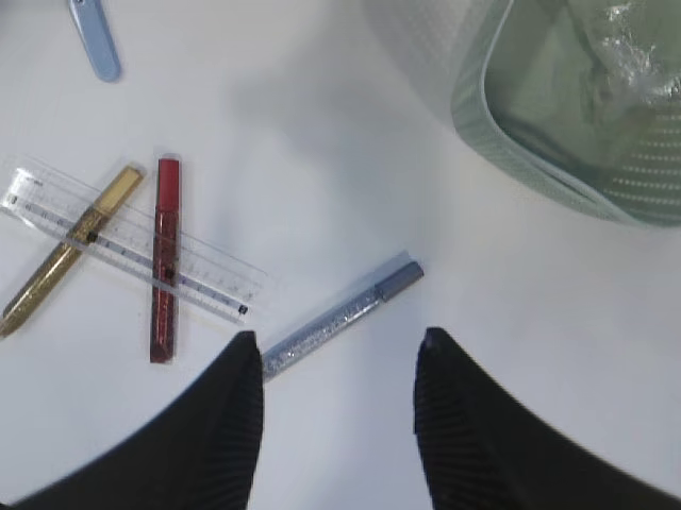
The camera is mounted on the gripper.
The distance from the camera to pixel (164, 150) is 33 centimeters.
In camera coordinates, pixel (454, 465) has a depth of 9 centimeters.
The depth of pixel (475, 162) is 35 centimeters.
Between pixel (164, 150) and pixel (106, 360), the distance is 14 centimeters.
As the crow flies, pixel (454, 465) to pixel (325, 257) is 25 centimeters.
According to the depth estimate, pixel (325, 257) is 34 centimeters from the camera.
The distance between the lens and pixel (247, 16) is 33 centimeters.
